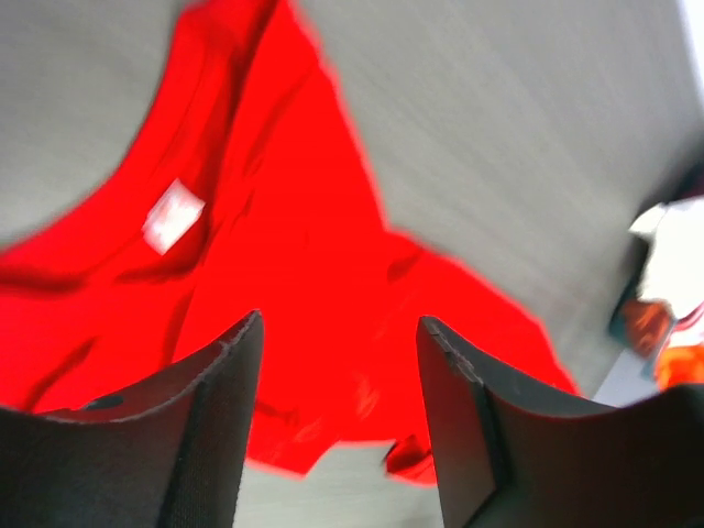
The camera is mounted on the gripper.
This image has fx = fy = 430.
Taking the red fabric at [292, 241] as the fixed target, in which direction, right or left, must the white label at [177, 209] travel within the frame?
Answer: right
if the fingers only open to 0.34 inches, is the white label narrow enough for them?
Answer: no
